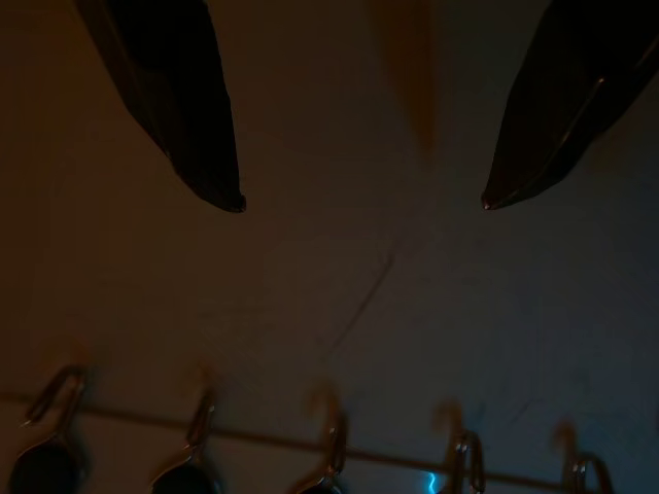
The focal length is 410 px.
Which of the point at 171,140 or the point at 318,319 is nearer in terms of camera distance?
the point at 171,140

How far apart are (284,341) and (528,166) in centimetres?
9.6

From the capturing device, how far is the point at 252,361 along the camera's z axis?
0.480ft

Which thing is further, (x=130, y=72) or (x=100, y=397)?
(x=100, y=397)

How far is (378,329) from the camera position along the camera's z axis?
14.2 centimetres

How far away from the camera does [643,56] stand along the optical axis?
0.200 ft

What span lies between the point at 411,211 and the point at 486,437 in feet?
0.290

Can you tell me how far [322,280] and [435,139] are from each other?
0.057 meters

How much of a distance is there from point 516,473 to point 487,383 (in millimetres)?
37

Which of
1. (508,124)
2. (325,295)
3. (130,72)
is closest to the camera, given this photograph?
(130,72)

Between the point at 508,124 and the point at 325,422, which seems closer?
the point at 508,124

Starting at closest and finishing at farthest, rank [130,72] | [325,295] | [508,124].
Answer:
[130,72]
[508,124]
[325,295]

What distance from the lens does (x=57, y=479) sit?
14.7 cm

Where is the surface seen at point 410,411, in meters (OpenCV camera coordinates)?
(0.029, 0.056, 0.147)

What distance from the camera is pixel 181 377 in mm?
148

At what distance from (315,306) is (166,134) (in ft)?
0.273

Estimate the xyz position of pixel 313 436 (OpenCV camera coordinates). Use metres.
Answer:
(-0.006, 0.066, 0.149)

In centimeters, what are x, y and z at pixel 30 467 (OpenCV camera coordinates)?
(-10.9, 7.7, 14.8)

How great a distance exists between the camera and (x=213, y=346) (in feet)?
0.479

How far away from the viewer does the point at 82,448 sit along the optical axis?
152mm

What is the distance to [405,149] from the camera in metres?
0.121

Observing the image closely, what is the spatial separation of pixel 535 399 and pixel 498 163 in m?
0.094

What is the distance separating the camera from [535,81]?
83 mm
